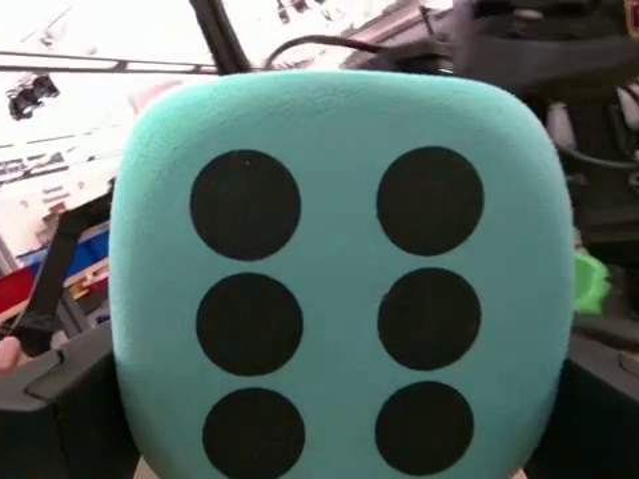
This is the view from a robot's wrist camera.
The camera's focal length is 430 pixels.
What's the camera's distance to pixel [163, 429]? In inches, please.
Depth: 3 in.
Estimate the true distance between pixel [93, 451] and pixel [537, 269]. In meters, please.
0.08 m
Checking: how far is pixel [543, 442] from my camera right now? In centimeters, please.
Somewhere near 8 cm.
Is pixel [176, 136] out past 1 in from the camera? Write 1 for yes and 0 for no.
1
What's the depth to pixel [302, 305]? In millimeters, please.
Maybe 67 mm.
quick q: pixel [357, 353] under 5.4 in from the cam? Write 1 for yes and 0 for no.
1
